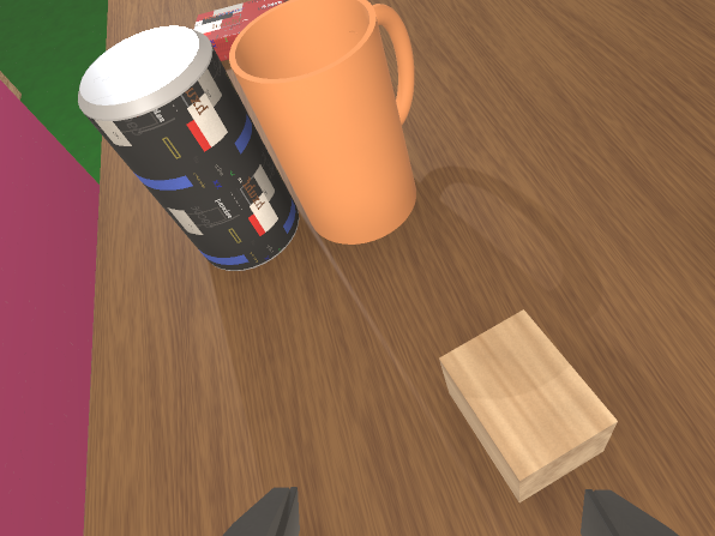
The left/right gap between the gripper fingers and the can @ [191, 144] measures 0.10 metres left.
The left/right gap between the gripper fingers and the block @ [526, 404] measures 0.04 metres right.
The left/right gap between the gripper fingers and point [624, 198] measures 0.12 metres right.
The left/right gap between the gripper fingers and the mug @ [334, 110] measures 0.04 metres left.
The left/right gap between the gripper fingers and point [162, 479] measures 0.12 metres left.
